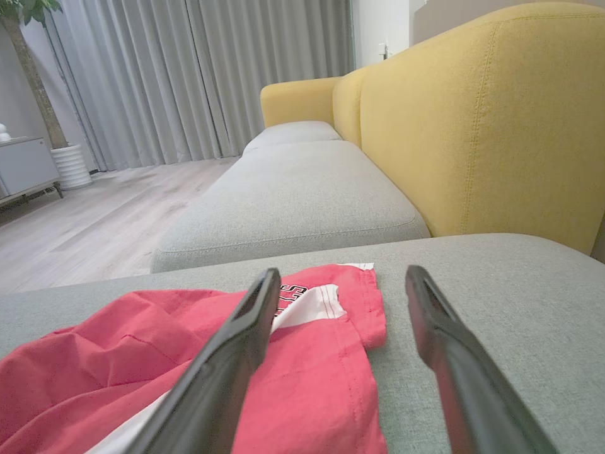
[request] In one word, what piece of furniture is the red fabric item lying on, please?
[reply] Sofa
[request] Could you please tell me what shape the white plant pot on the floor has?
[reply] The white plant pot is round, roughly like a cylinder.
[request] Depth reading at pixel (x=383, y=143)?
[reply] 3.4ft
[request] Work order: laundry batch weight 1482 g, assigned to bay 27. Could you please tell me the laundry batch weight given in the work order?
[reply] 1482 g
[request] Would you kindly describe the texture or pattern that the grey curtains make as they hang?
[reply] The grey curtains hang in soft vertical folds.
